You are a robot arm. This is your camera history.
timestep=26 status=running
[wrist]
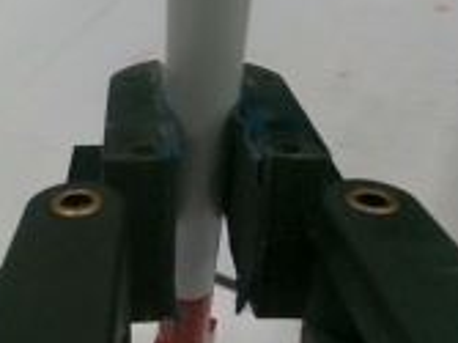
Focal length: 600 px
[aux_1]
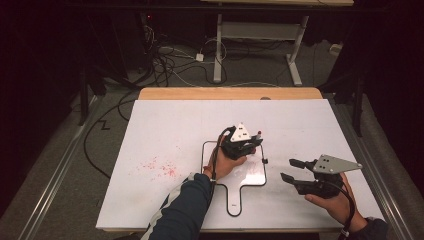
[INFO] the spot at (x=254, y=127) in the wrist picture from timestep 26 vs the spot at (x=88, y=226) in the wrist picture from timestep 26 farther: The spot at (x=254, y=127) in the wrist picture from timestep 26.
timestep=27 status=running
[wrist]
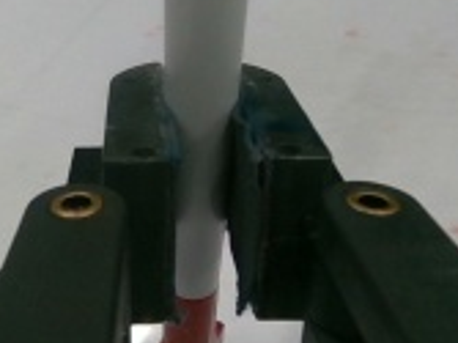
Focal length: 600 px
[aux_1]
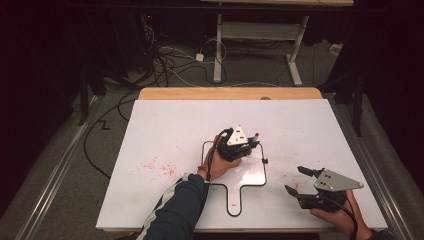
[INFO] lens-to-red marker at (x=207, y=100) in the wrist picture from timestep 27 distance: 9 centimeters.
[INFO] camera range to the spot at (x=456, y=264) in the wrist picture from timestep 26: 7 centimeters.
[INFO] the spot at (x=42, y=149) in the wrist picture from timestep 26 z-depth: 20 centimeters.
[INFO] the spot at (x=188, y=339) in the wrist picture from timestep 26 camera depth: 11 centimeters.
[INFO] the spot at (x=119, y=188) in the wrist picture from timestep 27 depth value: 8 centimeters.
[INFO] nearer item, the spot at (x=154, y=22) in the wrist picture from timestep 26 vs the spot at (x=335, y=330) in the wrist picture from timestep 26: The spot at (x=335, y=330) in the wrist picture from timestep 26.
